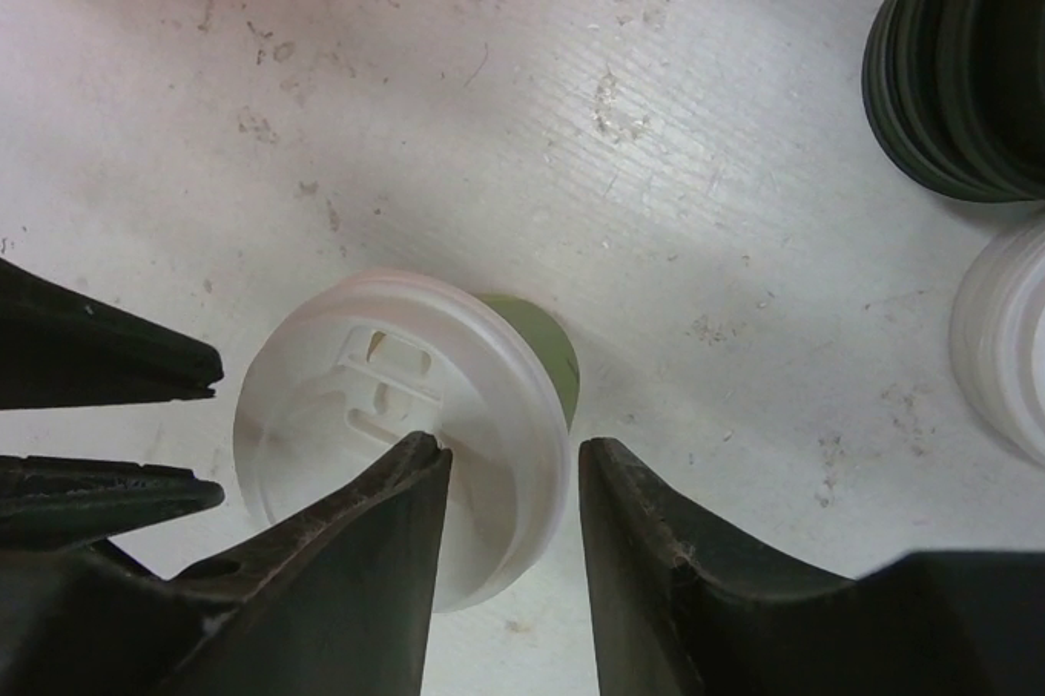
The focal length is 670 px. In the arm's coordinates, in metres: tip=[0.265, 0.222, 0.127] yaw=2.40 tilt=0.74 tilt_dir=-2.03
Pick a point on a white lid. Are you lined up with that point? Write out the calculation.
White lid: at (395, 359)
Where the gripper would land if lowered vertically: (509, 448)
Offset right in the image ≈ -0.025 m
Offset up in the image ≈ 0.019 m
Image right, in the arm's axes = (cos(yaw), sin(yaw)) = (cos(2.40), sin(2.40)) = (-0.737, 0.675)
Image up, in the arm's axes = (-sin(yaw), cos(yaw)) = (-0.675, -0.737)
Move = offset right × image right + offset up × image up = -0.025 × (-0.737, 0.675) + 0.019 × (-0.675, -0.737) = (0.006, -0.031) m
Goal = tip + move = (0.265, 0.222) + (0.006, -0.031) = (0.271, 0.191) m
Length of the move = √(0.006² + (-0.031)²) = 0.032 m
Lined up (within 0.02 m)? 0.032 ≥ 0.02, so no
